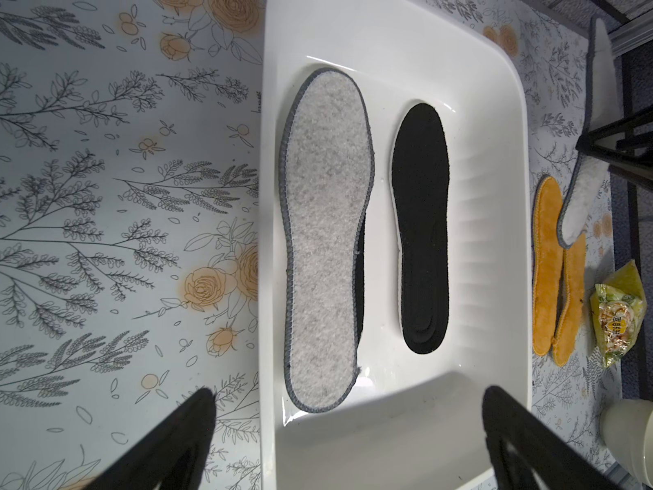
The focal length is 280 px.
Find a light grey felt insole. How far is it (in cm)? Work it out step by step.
Position in the image: (325, 237)
Endpoints: (325, 67), (325, 411)
Size in pixels = 411 - 67 = 344 px
True size: about 25.8 cm
Distance from the camera = focal length * true size / size in pixels = 280 * 25.8 / 344 = 21.0 cm
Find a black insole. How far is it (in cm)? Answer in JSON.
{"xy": [423, 228], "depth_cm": 27.6}
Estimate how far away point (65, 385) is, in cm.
16.3
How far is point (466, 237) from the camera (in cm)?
31.0
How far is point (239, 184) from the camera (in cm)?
21.2
